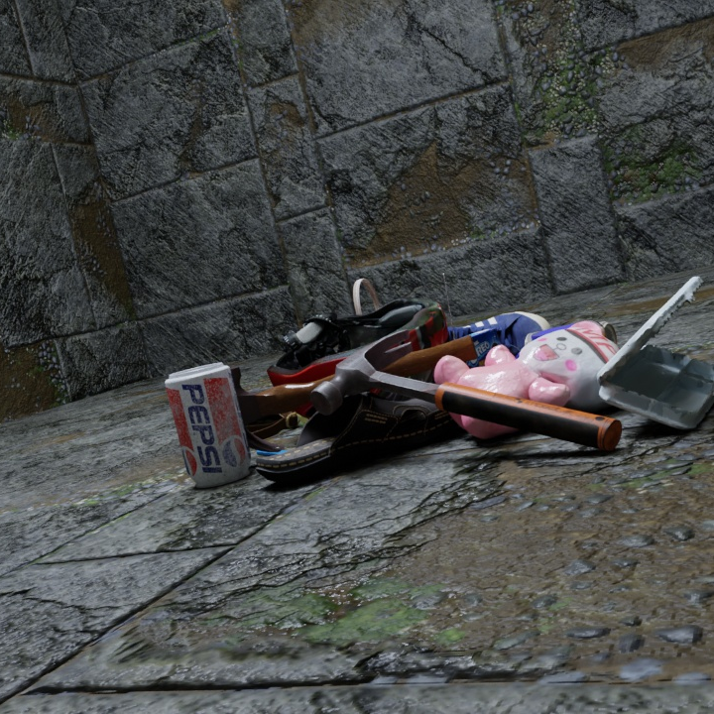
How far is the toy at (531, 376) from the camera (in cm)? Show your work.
Opposite edges: (436, 382), (616, 334)
True span parallel to the image plane ~ 20.2 cm
Span in the image = sqrt((616 - 436)**2 + (382 - 334)**2) = 186 px
Focal length ~ 910 px
Distance = focal length * true span / span in the image = 910 * 20.2 / 186 = 98.8 cm
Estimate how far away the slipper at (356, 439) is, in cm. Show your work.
Opposite edges: (257, 471), (446, 412)
True span parallel to the image plane ~ 22.1 cm
Span in the image = sqrt((446 - 257)**2 + (471 - 412)**2) = 198 px
Distance = focal length * true span / span in the image = 910 * 22.1 / 198 = 101.6 cm
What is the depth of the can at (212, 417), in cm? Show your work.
Opposite edges: (193, 367), (221, 485)
True span parallel to the image plane ~ 14.4 cm
Span in the image = sqrt((221 - 193)**2 + (485 - 367)**2) = 121 px
Distance = focal length * true span / span in the image = 910 * 14.4 / 121 = 108.3 cm
